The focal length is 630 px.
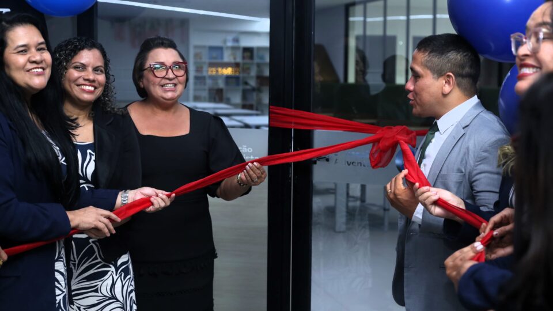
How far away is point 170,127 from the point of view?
2936 millimetres

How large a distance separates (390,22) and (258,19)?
730 millimetres

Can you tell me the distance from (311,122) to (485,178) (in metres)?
1.16

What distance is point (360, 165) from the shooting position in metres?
3.36

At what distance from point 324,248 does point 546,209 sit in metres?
2.45

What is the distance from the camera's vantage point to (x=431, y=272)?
238cm

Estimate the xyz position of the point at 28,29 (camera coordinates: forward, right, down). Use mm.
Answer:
(2246, -884, -451)

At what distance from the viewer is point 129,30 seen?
342 centimetres

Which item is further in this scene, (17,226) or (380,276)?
(380,276)

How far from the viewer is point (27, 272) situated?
2131 millimetres

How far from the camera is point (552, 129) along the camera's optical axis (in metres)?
1.17

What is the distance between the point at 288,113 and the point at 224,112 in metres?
0.41

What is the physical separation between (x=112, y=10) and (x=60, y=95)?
1170 mm

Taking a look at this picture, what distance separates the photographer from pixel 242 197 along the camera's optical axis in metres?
3.48

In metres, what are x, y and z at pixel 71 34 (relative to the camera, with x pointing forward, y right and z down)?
(3.46, -1.12, -0.67)

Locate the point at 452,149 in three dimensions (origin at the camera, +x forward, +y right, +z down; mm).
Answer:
(2279, 636, -22)

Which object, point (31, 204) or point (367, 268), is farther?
point (367, 268)

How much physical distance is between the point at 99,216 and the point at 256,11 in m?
1.50

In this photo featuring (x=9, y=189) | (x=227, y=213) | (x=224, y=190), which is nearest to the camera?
(x=9, y=189)

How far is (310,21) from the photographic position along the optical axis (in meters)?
3.28

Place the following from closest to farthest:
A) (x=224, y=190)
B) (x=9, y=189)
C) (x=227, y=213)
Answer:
(x=9, y=189), (x=224, y=190), (x=227, y=213)

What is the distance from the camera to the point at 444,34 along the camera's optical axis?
2.42 meters

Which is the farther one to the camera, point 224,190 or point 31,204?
point 224,190
